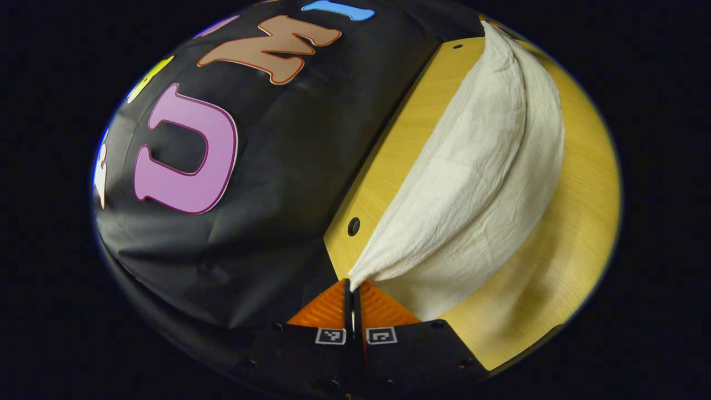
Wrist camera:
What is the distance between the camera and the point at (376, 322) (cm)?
7.6 centimetres from the camera.
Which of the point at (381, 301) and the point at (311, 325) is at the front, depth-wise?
The point at (311, 325), by the look of it.
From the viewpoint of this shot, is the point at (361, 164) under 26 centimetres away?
no
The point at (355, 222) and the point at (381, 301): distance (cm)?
It's about 38.4 centimetres.
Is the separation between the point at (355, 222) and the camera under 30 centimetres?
no
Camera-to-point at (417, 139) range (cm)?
It's roughly 38.6 centimetres from the lens.
